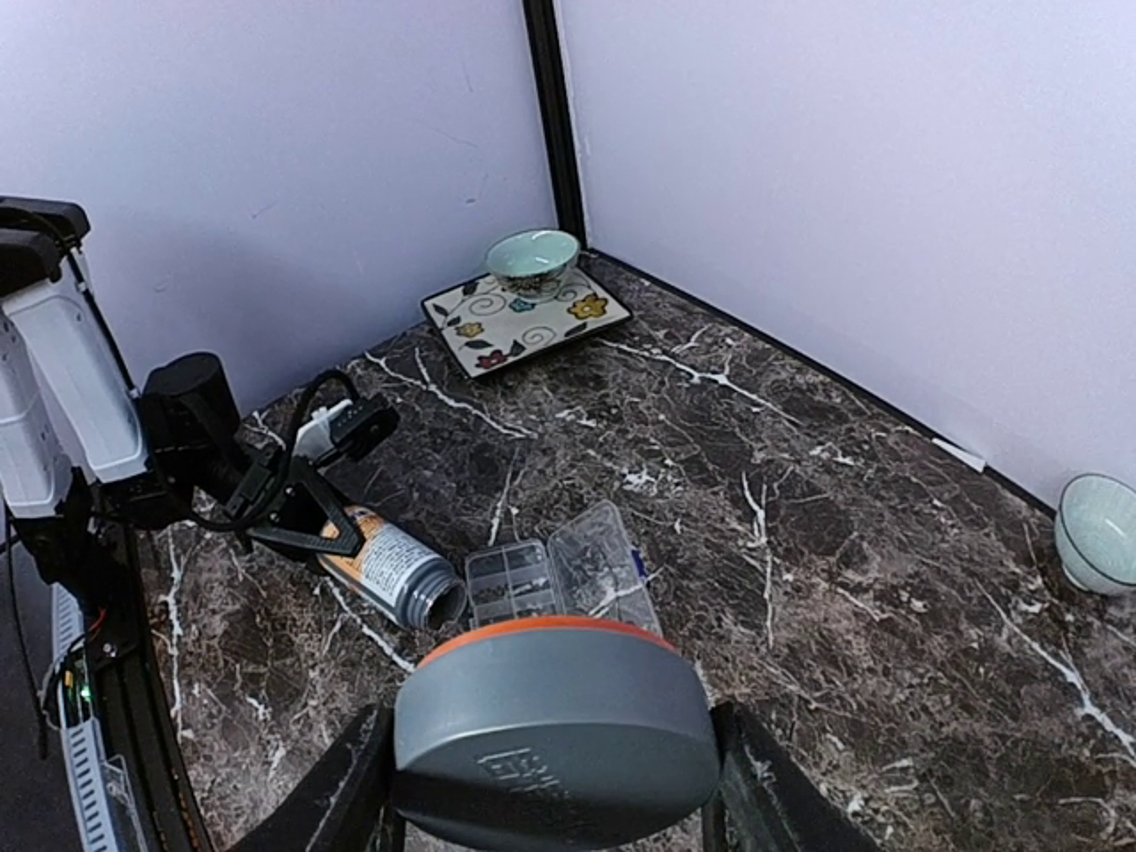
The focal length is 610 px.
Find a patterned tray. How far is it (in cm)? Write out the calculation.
Pixel: (490, 327)
Endpoints: (445, 340), (597, 282)
Apparent size = √((597 - 445)² + (340 - 282)²) = 163 px
Physical size ≈ 20.7 cm
Distance = focal length × physical size / apparent size = 610 × 20.7 / 163 = 77.5 cm
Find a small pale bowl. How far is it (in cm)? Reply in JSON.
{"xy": [529, 261], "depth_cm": 76.6}
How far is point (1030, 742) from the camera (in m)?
0.294
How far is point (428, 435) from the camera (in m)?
0.617
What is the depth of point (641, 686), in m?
0.075
